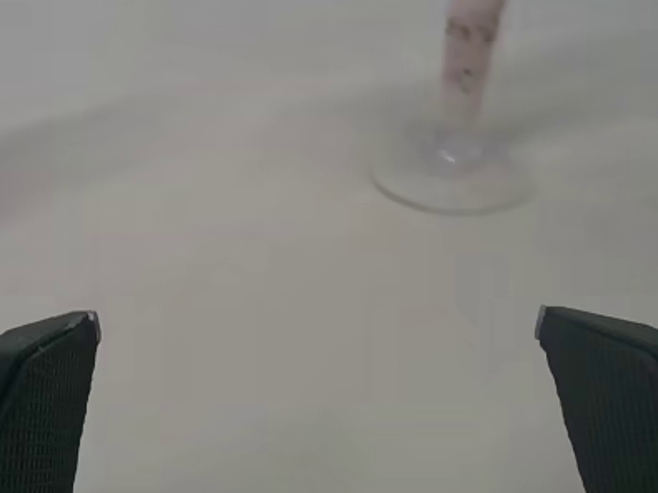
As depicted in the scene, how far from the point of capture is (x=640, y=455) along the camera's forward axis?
0.079 metres

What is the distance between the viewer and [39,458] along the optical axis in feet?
0.240

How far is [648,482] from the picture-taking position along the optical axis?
0.252 feet

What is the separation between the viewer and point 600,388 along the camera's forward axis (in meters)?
0.089

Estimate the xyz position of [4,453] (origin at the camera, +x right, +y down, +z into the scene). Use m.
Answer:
(-0.033, 0.021, 0.063)

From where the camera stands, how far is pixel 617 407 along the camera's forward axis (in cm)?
8.4

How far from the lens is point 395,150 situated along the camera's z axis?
0.991 feet

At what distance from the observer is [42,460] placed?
0.242ft

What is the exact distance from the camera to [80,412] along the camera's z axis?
0.092 metres

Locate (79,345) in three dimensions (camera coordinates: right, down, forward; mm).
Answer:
(-36, 14, 92)

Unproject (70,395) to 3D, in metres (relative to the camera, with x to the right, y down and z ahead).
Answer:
(-0.035, 0.020, 0.086)

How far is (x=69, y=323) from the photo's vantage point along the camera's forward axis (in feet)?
0.297
